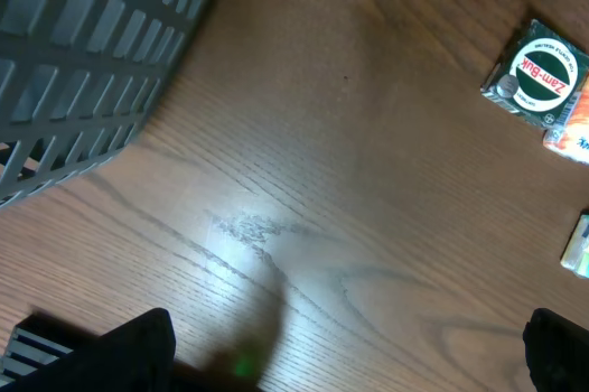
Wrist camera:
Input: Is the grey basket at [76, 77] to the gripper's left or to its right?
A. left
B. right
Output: A
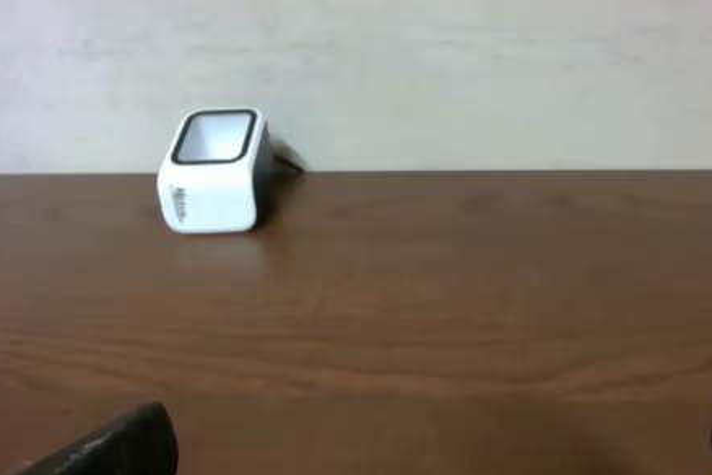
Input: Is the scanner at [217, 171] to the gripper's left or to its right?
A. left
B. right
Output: A
